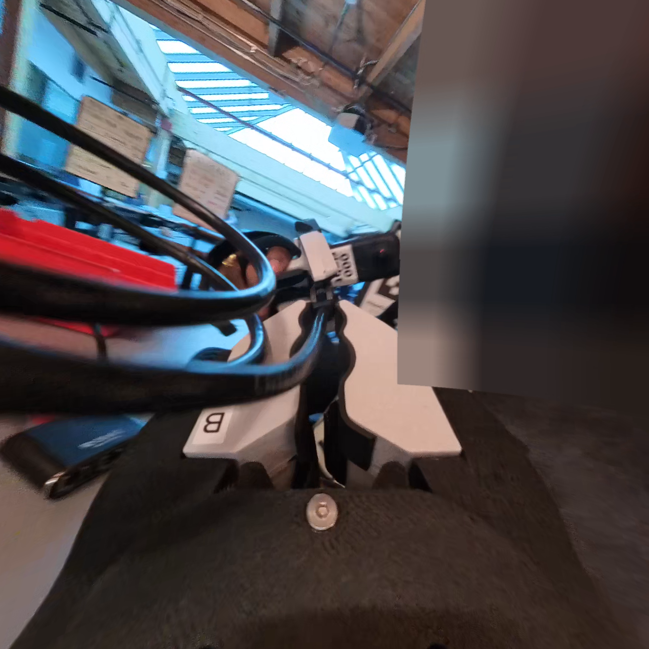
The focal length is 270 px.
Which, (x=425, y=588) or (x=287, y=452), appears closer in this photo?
(x=425, y=588)

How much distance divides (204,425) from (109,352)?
0.38 m

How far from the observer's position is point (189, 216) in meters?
1.53

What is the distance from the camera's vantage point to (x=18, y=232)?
49.2 centimetres

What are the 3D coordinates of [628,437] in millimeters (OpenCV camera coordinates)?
(141, 52, 126)

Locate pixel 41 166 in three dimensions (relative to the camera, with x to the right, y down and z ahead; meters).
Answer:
(-3.934, -2.198, 3.779)

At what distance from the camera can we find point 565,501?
12.5 cm

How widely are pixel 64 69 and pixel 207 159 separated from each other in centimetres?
596.1

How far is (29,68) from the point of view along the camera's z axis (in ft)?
13.19

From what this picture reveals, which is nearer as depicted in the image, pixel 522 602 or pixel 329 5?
pixel 522 602

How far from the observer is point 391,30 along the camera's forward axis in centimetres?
280.9

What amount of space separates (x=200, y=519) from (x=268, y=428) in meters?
0.02

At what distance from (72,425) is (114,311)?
0.24 metres

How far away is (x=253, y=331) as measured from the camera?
0.10 m

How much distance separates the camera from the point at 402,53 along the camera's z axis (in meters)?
2.77

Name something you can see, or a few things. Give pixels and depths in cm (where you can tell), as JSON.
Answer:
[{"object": "black cord", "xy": [210, 376]}, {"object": "flat dark-blue box", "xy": [70, 449], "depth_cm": 18.7}, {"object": "tabletop", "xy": [21, 526], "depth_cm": 15.6}, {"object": "red bin", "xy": [70, 253]}]

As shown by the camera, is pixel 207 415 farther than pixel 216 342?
No

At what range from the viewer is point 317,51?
282.2 cm
